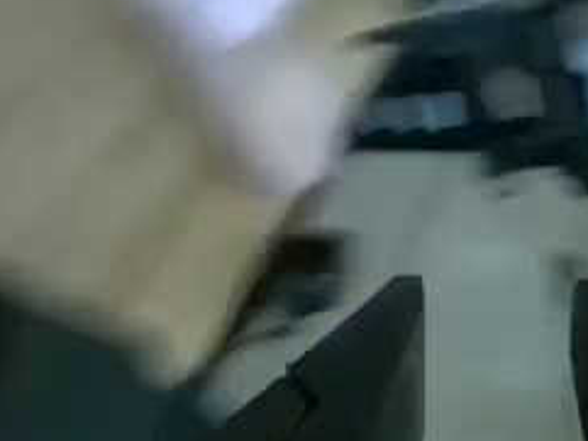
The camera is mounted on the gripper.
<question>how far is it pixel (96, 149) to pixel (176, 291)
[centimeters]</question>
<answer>Looks like 8.9 centimeters.</answer>
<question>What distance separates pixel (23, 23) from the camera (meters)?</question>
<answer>Looks like 0.330 meters.</answer>
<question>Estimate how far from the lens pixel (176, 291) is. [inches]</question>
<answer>That's 16.4 inches.</answer>
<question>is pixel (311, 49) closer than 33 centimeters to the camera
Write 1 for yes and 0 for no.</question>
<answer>0</answer>
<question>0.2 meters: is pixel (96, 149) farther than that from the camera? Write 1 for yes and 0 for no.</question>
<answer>1</answer>
